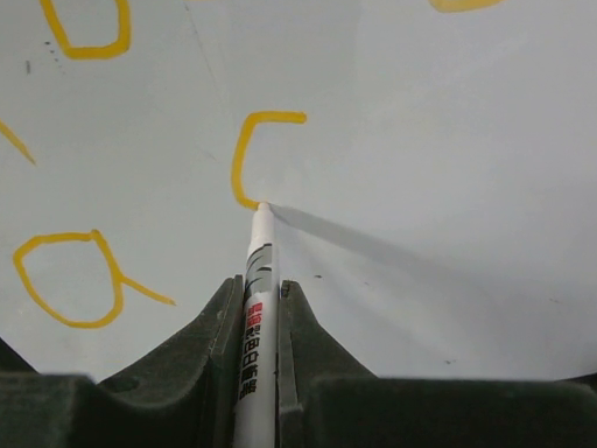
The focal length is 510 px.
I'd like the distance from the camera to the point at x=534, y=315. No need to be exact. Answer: Estimated at 9 in.
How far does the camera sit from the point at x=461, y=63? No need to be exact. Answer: 6 in.
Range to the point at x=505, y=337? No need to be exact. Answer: It's roughly 9 in from the lens.
